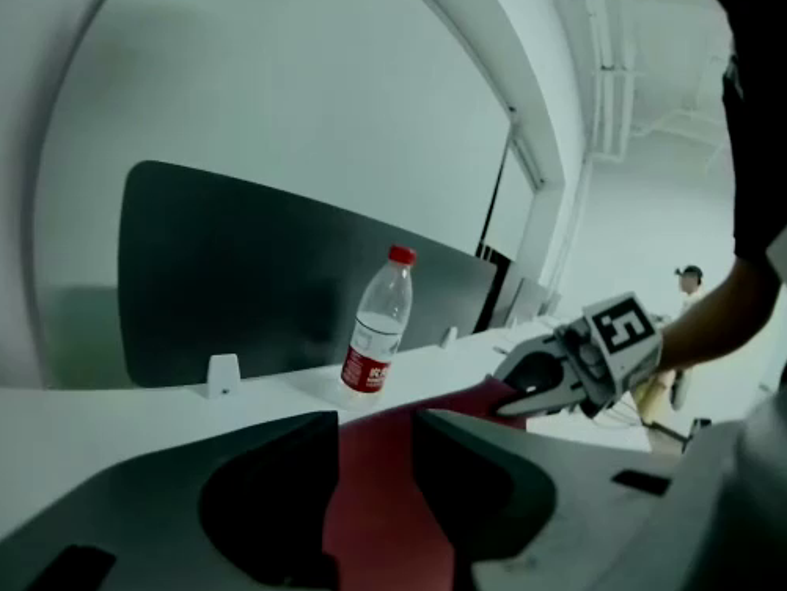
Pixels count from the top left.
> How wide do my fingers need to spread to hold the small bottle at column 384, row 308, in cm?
around 5.9 centimeters
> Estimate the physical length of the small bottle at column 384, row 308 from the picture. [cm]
around 18.3 centimeters
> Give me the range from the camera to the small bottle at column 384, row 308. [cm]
around 26.7 centimeters
